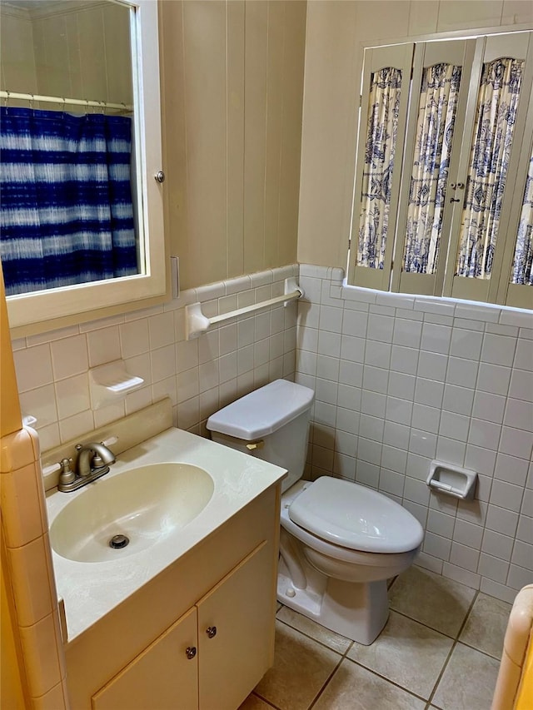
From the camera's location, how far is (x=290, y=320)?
7.30ft

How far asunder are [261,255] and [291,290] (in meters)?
0.25

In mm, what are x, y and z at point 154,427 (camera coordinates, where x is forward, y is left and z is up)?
(1627, 343, -222)

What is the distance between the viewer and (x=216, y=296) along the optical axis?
1776 mm

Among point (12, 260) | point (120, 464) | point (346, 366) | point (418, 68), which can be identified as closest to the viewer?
point (12, 260)

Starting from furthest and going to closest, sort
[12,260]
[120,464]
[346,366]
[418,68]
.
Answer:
1. [346,366]
2. [418,68]
3. [120,464]
4. [12,260]

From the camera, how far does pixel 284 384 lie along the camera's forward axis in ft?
6.82

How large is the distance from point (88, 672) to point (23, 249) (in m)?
0.91

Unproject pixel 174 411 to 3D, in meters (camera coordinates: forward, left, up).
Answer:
(1.72, 0.30, -0.18)

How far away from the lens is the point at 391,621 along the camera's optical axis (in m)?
1.97

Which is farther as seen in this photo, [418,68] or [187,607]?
[418,68]

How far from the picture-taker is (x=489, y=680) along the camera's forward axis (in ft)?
5.67

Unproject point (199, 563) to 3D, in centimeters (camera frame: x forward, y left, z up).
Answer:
(123, 15, -48)

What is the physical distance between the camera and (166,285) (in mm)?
1545

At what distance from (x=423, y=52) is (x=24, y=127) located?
1315 millimetres

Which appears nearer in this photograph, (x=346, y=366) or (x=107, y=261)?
(x=107, y=261)

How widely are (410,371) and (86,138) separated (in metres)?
1.38

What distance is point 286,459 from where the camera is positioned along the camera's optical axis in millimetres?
1954

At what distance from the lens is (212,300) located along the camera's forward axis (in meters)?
1.76

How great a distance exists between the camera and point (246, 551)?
141cm

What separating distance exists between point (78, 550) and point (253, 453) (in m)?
0.66

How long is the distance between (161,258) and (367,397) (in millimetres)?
1081
